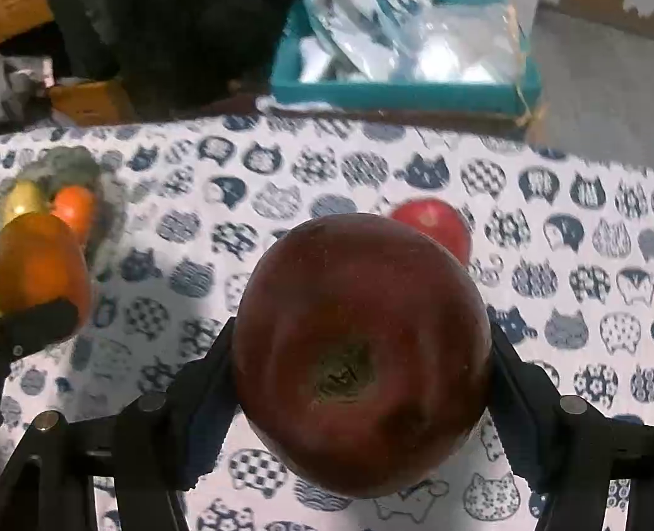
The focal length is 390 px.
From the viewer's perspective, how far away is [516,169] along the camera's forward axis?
12.26 inches

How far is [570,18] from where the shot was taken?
1.063 metres

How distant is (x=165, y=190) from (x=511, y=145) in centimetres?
32.6

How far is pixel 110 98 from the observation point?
2.555ft

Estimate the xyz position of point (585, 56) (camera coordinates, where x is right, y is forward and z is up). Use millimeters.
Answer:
(857, 948, 685)

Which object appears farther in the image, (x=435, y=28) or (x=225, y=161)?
(x=435, y=28)

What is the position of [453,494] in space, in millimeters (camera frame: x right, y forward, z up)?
(80, 218, -155)

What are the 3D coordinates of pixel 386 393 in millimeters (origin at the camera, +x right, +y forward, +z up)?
(12, 79, -27)

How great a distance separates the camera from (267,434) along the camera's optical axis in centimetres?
8.8

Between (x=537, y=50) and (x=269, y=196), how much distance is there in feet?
3.738

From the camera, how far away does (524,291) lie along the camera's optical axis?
284 millimetres

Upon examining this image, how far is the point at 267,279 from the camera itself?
0.093 metres

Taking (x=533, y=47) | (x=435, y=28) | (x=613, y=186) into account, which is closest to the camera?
(x=613, y=186)

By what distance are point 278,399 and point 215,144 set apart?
32.8 cm

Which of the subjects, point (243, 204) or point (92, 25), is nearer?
point (243, 204)

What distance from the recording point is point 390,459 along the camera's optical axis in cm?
7.9

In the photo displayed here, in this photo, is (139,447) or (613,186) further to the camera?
(613,186)

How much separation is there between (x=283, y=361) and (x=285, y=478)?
202 millimetres

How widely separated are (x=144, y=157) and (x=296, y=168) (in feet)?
0.604

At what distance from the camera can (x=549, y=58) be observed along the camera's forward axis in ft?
3.119

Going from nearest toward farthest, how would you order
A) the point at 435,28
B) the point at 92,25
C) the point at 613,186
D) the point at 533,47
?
1. the point at 613,186
2. the point at 435,28
3. the point at 92,25
4. the point at 533,47

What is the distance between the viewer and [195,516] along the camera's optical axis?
22.1cm

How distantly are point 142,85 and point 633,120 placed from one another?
1231 mm
